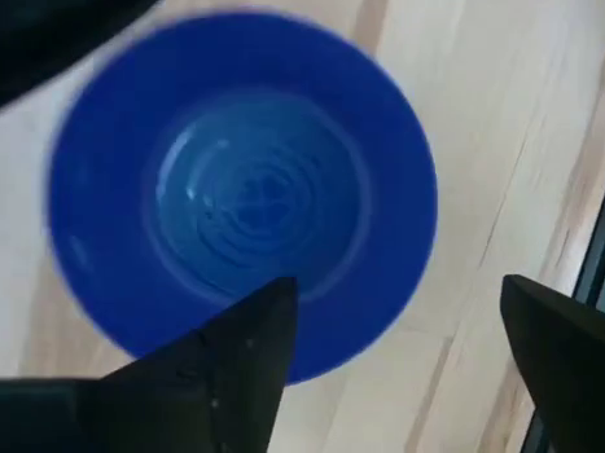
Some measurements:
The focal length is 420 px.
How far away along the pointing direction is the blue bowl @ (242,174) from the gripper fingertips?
82 mm
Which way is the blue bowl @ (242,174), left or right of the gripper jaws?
left
